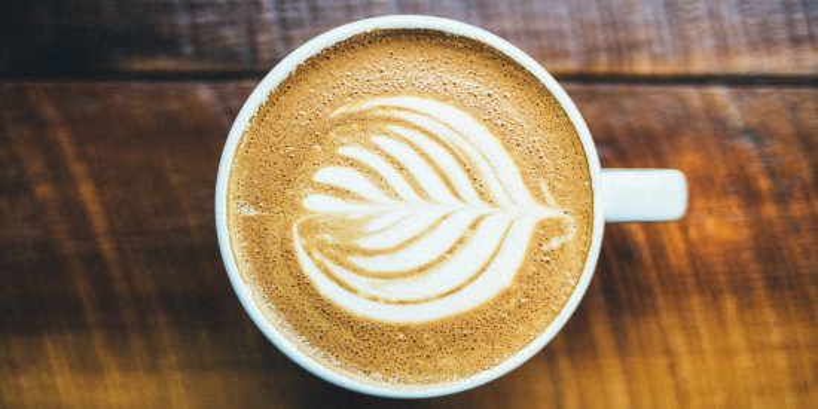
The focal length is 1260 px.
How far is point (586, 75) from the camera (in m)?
0.38
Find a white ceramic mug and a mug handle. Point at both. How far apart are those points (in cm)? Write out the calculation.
White ceramic mug: at (604, 185), depth ~ 33.5 cm
Mug handle: at (644, 195), depth ~ 33.5 cm
Gap across the image ~ 1.1 cm
Depth gap = 33.5 - 33.5 = 0.0 cm
Distance = sqrt(gap across the image**2 + depth gap**2) = sqrt(1.1**2 + 0.0**2) = 1.1 cm
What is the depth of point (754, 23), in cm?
38.7
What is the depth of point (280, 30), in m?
0.38
